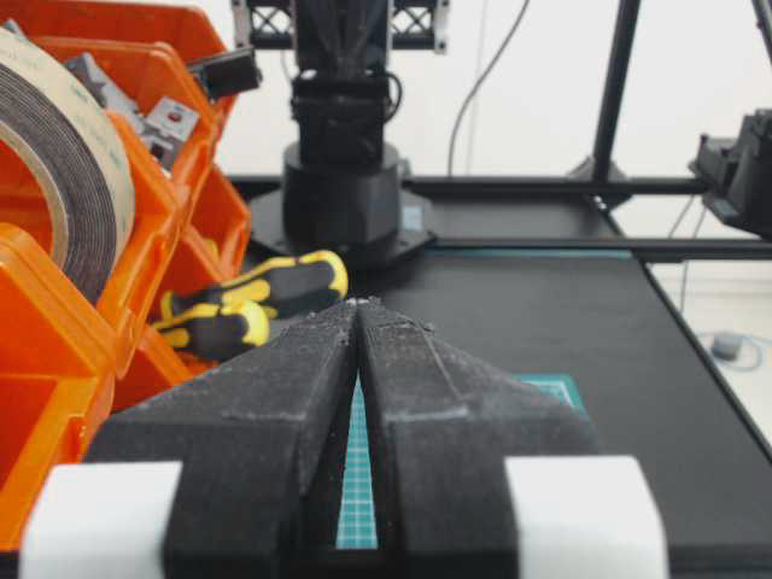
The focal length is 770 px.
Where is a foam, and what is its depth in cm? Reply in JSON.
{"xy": [60, 157], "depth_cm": 24.1}
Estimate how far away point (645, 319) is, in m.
0.725
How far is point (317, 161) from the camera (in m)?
0.786
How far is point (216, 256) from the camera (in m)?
0.477
